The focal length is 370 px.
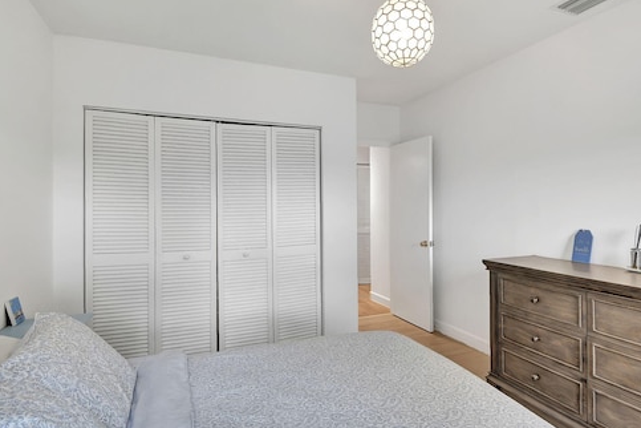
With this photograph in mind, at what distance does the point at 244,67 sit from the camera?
10.6ft

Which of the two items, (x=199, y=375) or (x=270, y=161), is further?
(x=270, y=161)

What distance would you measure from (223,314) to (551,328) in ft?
7.92

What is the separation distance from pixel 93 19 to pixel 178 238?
1.61m

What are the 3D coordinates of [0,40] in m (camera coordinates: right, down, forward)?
(-1.59, -0.87, 1.97)

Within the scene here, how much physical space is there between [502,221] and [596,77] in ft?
4.20

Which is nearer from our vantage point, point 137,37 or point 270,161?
point 137,37

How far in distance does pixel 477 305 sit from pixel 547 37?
2.30 m

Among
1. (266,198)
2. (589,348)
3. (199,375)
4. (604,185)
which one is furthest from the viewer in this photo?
(266,198)

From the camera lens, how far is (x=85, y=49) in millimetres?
2829

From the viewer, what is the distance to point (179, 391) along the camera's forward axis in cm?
142

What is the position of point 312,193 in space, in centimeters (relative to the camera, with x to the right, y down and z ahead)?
(-6, -20, 348)

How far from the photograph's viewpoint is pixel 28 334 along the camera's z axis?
1.30 m

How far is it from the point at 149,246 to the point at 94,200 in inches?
19.8

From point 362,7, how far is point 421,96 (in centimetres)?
207

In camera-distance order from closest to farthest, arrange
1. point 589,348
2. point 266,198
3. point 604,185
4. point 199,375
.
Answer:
point 199,375
point 589,348
point 604,185
point 266,198

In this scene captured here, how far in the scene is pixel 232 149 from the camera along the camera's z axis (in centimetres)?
323

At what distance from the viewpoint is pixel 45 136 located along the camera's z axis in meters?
2.63

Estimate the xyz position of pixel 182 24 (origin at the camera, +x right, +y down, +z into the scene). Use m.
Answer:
(-0.93, -1.29, 2.58)

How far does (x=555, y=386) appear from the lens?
7.08 ft

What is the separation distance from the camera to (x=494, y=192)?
3215 millimetres

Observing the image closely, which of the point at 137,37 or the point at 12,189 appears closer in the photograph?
the point at 12,189

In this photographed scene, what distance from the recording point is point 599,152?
7.69 ft
